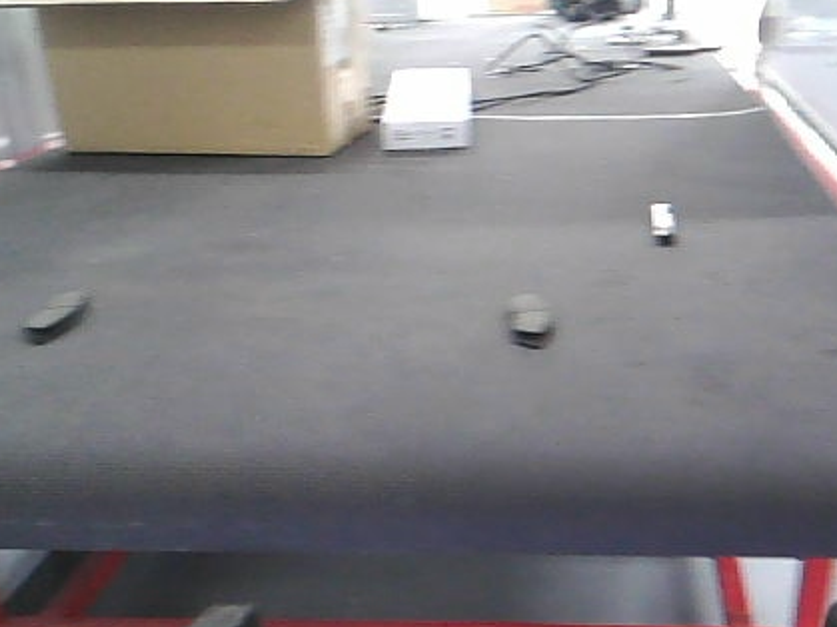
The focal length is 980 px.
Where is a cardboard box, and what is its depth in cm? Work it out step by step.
Location: (206, 66)
Edge pixels: (48, 69), (370, 69)
Apparent size = 370 − 48 = 322 px
Physical size ≈ 51.4 cm
Distance = focal length × physical size / apparent size = 980 × 51.4 / 322 = 156.4 cm
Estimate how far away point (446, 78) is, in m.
1.974
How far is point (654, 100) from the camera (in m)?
2.044
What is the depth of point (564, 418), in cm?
76.0
